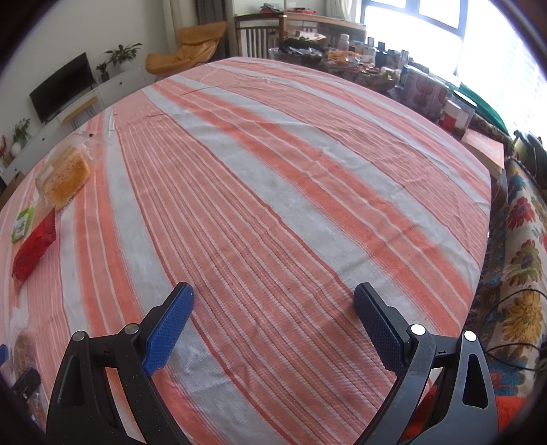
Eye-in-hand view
depth from camera for the orange-and-white striped cloth worktop at (273, 205)
Report lengths in inches. Reply in plain English.
=> Its depth is about 5.9 inches.
I'm trying to tell which is farther from the camera, pixel (321, 303) or pixel (363, 220). Reply in plain English.
=> Pixel (363, 220) sits farther back.
Depth ordering question: pixel (447, 256) in front of pixel (174, 368) relative to the camera?
=> No
Camera-to-pixel (295, 287) range? Report lengths in inches. Reply in plain English.
=> About 4.5 inches from the camera.
Depth of pixel (360, 252) from the viewer? Report lengths in inches. Reply in plain English.
=> Close to 5.0 inches.
How far off is pixel (447, 256) from the orange-and-white striped cloth worktop at (273, 205)? Report lengths in inches. Reply in plain English.
=> Looks like 5.6 inches.
Using depth, how far is pixel (321, 303) from pixel (295, 287)? Report lengths in inches. Reply in plain English.
=> Close to 0.7 inches.
